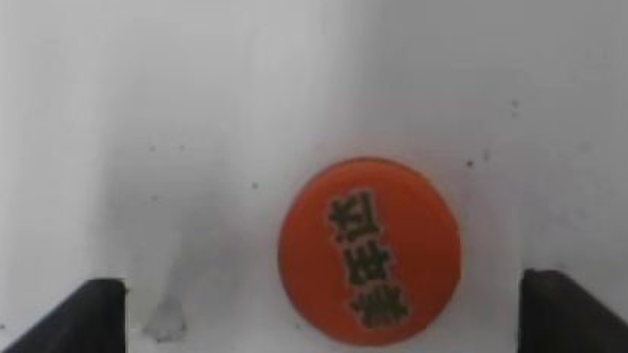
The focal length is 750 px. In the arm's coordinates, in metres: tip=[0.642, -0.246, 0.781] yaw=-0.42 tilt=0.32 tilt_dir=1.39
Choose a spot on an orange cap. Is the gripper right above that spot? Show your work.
Orange cap: pixel (370, 251)
Going straight down, the gripper lands at: (324, 335)
Gap right in the image: about 0.007 m
Gap up in the image: about 0.015 m
Image right, in the arm's axes = (cos(yaw), sin(yaw)) = (cos(-0.42), sin(-0.42)) = (0.913, -0.408)
Image up, in the arm's axes = (-sin(yaw), cos(yaw)) = (0.408, 0.913)
Move = gap right * image right + gap up * image up = 0.007 * (0.913, -0.408) + 0.015 * (0.408, 0.913) = (0.013, 0.011) m
Goal = tip + move = (0.642, -0.246) + (0.013, 0.011) = (0.655, -0.235) m
Length of the move = sqrt(0.013^2 + 0.011^2) = 0.017 m
Lined up (within 0.02 m)? 0.017 < 0.02, so yes
